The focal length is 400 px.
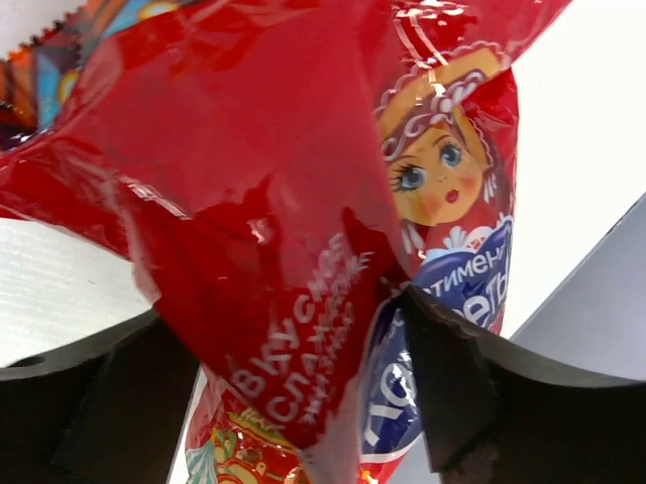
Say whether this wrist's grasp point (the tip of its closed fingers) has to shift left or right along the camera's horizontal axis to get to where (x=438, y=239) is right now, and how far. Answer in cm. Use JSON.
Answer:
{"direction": "right", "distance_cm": 4.7}

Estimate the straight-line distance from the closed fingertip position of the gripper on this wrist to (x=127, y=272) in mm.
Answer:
83

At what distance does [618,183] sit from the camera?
24.9cm

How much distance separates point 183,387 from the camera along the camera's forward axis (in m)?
0.12

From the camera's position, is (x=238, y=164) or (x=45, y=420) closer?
(x=45, y=420)

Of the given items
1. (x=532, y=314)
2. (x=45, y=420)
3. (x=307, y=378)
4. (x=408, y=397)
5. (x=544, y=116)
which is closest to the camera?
(x=45, y=420)

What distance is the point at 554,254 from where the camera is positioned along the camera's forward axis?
264 millimetres

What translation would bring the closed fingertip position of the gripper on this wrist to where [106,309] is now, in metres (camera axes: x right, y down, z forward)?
(-0.092, 0.011, 0.029)

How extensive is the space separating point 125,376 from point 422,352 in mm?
80

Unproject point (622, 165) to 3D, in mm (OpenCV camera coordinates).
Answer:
(186, -51, 243)

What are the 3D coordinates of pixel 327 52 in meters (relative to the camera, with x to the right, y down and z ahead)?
(0.001, -0.049, 0.098)

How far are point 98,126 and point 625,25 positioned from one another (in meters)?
0.24

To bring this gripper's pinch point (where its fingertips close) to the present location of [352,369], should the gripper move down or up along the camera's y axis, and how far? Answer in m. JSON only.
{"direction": "down", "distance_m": 0.019}

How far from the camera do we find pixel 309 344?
0.334 ft

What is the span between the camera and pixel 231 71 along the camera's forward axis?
3.43 inches

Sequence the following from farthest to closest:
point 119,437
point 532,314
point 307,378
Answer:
point 532,314 → point 307,378 → point 119,437

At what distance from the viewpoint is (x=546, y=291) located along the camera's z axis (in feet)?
0.93

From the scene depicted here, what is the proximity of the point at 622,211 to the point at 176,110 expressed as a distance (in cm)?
29.6

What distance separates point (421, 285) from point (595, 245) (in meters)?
0.21

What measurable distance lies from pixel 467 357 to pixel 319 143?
60 millimetres

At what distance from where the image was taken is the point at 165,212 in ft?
0.27

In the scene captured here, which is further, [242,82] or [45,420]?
[242,82]

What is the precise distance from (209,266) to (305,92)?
0.05 meters

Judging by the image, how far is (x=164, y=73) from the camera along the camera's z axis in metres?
0.08

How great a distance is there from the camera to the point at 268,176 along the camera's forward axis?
3.60 inches

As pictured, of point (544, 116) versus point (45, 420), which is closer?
point (45, 420)

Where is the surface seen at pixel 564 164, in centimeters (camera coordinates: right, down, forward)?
(13.8, -4.8, 22.4)
